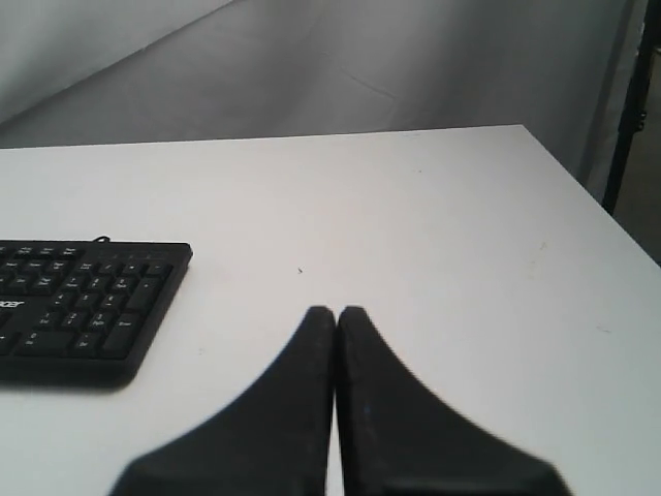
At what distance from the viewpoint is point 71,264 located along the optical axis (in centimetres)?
41.1

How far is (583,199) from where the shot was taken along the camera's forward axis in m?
0.522

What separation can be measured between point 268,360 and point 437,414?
0.961 ft

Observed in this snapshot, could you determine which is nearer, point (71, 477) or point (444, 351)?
point (71, 477)

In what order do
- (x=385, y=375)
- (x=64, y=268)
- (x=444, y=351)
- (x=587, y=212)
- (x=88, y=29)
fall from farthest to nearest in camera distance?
(x=88, y=29) > (x=587, y=212) > (x=64, y=268) > (x=444, y=351) > (x=385, y=375)

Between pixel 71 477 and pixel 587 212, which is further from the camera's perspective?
pixel 587 212

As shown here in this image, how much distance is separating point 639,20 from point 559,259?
665 millimetres

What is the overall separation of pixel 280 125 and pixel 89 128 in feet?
1.138

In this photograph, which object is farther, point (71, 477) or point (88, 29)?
point (88, 29)

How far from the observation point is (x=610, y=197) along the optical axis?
3.213 feet

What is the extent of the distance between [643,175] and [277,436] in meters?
1.027

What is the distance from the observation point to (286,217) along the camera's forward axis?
50.8 centimetres

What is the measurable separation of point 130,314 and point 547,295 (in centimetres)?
31.2

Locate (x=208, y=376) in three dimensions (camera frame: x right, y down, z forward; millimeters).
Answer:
(-81, 99, 339)

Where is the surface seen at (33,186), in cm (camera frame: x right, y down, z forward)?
(-33.6, -4.6, 58.3)

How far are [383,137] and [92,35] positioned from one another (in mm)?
525

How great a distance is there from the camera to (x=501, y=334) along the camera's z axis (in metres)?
0.364

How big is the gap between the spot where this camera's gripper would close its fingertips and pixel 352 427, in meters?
0.052

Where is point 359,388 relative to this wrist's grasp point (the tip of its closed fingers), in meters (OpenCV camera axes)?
(0.003, -0.009, -0.041)

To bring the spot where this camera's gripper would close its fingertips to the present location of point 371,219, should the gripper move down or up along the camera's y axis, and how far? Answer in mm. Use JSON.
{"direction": "up", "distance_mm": 41}

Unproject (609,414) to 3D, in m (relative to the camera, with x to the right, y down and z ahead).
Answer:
(0.166, 0.111, 0.305)

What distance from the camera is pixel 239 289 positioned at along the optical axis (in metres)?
0.414

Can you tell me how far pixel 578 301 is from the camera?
391 millimetres

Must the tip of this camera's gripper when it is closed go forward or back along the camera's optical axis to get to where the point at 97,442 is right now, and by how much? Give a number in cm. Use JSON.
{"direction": "forward", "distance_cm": 17.9}

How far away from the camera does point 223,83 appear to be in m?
0.911

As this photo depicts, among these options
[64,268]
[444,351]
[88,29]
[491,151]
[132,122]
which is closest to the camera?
[444,351]

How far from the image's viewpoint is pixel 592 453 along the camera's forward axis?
285 millimetres
